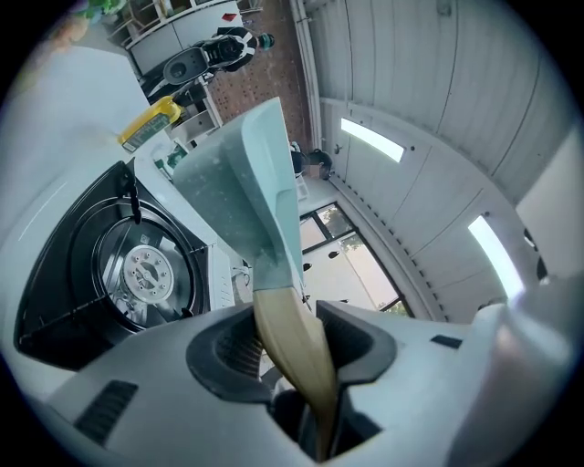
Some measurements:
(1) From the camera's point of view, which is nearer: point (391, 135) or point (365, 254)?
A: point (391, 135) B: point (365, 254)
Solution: A
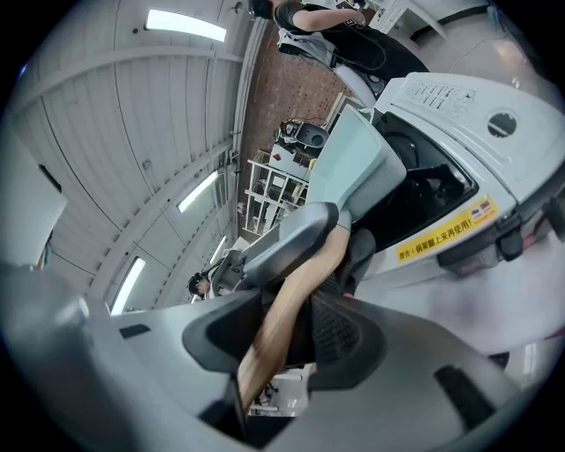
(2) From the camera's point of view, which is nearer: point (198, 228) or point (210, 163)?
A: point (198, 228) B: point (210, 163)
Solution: B
